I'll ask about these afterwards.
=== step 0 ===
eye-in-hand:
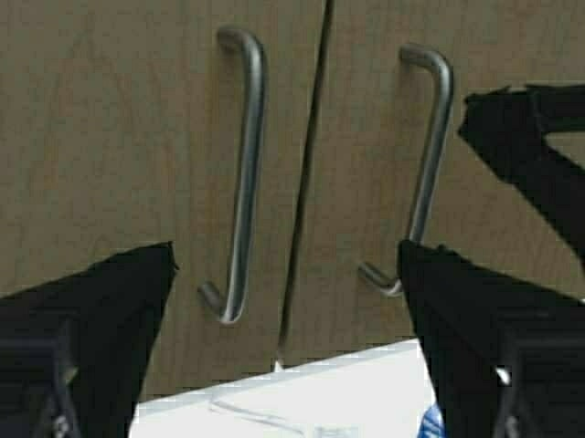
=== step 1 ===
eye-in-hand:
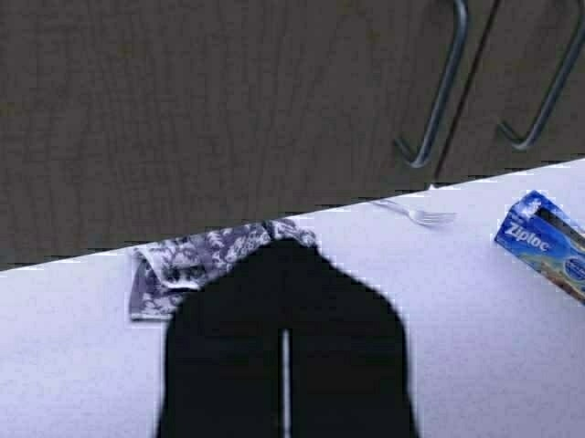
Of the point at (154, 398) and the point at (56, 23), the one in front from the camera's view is the point at (56, 23).
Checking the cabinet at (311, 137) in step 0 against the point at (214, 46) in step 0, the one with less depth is the point at (214, 46) in step 0.
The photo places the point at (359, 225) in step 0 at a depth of 27.0 centimeters.
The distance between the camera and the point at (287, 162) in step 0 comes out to 23.8 centimeters.
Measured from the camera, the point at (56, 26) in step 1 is 24.5 centimeters away.
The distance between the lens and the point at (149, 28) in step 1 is 25.9 centimeters.
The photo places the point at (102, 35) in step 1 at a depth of 25.5 centimeters.
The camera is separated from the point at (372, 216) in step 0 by 27.1 centimeters.
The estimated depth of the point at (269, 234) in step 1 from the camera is 71.3 centimeters.
